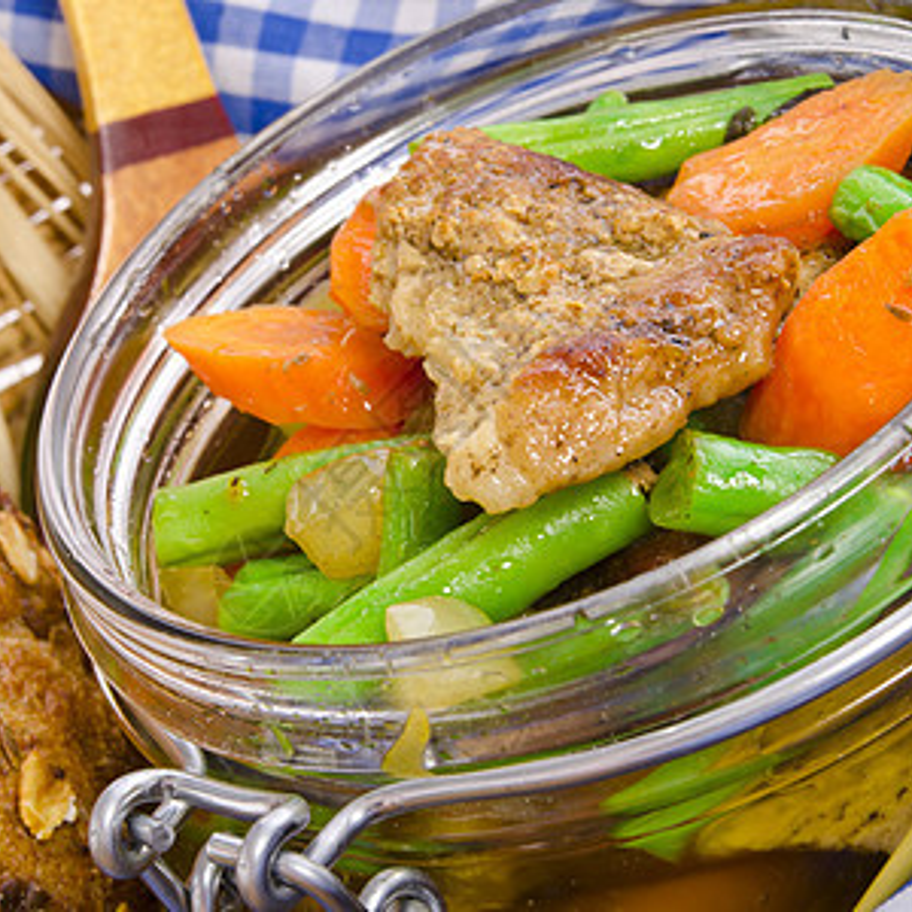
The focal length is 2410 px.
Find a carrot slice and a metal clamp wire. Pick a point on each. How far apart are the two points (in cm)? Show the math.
Carrot slice: pixel (883, 326), depth ≈ 23.5 cm
Metal clamp wire: pixel (126, 816), depth ≈ 22.8 cm
Difference in the image plane ≈ 8.7 cm
Depth difference = 23.5 - 22.8 = 0.7 cm
Distance = sqrt(difference in the image plane^2 + depth difference^2) = sqrt(8.7^2 + 0.7^2) = 8.7 cm
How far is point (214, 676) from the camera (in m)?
0.234
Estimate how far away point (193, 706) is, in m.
0.240
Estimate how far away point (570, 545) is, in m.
0.230
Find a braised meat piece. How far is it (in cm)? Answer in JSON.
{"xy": [563, 311], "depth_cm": 23.6}
